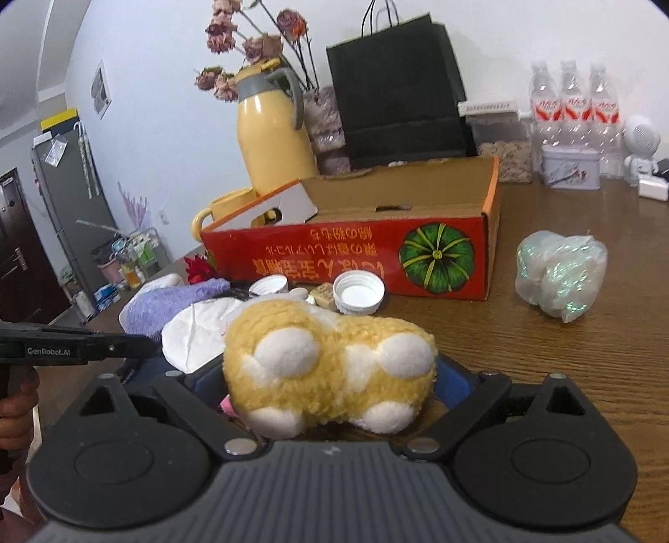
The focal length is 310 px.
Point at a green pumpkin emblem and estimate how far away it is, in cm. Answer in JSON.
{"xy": [437, 258], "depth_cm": 22.2}
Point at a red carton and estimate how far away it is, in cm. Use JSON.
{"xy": [347, 255], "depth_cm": 26.3}
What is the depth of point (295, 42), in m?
0.457
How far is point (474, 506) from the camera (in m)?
0.037
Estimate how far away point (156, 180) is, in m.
1.422
